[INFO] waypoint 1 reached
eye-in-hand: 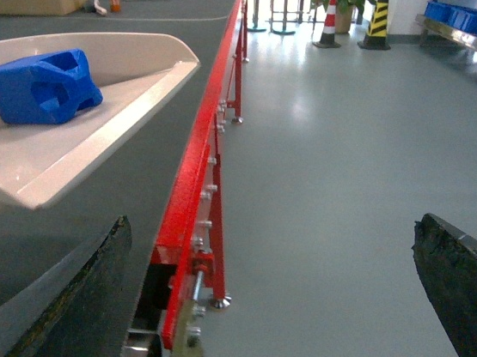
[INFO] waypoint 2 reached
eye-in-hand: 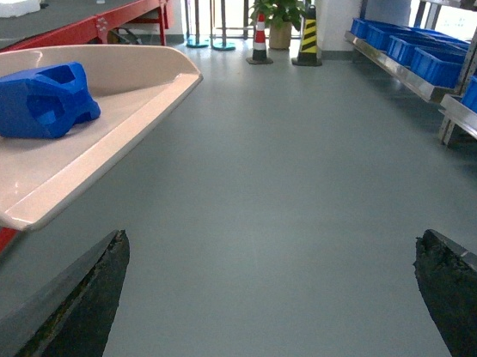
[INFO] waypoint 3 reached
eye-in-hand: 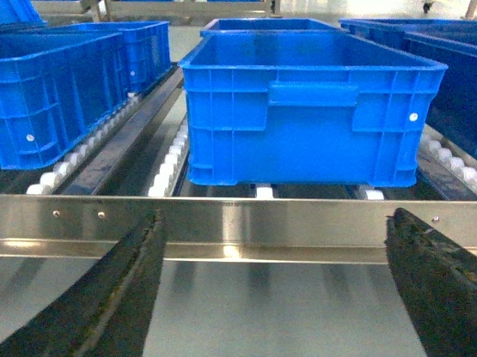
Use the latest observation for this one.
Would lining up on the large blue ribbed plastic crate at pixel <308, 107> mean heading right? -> yes
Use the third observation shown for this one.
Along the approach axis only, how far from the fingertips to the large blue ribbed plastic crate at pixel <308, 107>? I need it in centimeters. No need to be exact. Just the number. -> 32
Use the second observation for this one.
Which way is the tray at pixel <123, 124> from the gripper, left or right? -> left
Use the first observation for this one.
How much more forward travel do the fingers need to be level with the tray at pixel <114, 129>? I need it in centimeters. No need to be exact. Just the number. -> 12
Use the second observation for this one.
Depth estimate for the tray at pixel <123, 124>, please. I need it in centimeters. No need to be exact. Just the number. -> 24
